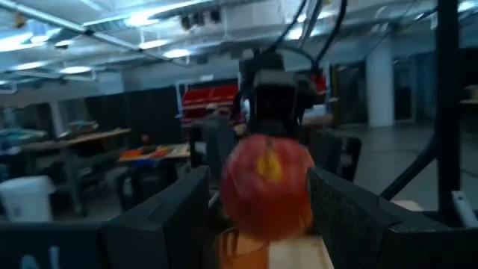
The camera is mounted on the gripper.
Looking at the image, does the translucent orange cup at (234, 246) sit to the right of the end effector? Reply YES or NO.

NO

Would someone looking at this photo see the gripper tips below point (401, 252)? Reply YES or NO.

NO

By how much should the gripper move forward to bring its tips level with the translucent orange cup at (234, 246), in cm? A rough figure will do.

24 cm

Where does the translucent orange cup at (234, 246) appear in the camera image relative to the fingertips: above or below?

below

